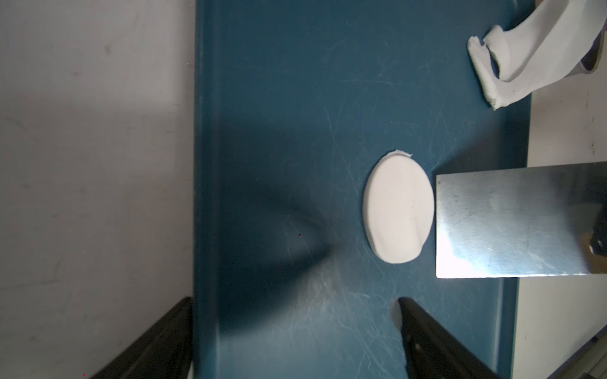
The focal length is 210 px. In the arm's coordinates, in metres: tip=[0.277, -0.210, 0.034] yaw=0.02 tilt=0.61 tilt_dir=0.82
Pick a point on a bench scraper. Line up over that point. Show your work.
Bench scraper: at (518, 223)
Going straight down, the gripper lands at: (286, 289)
Gap right in the image ≈ 0.148 m
Gap up in the image ≈ 0.025 m
Image right, in the arm's axes = (cos(yaw), sin(yaw)) = (cos(0.02), sin(0.02)) = (1.000, 0.020)
Image up, in the arm's axes = (-sin(yaw), cos(yaw)) = (-0.020, 1.000)
Move = gap right * image right + gap up * image up = 0.148 * (1.000, 0.020) + 0.025 * (-0.020, 1.000) = (0.147, 0.028) m
Target = tip + move = (0.277, -0.210) + (0.147, 0.028) = (0.424, -0.182) m
Distance to move = sqrt(0.147^2 + 0.028^2) = 0.150 m
Lined up before the move (within 0.02 m)? 0.150 >= 0.02, so no
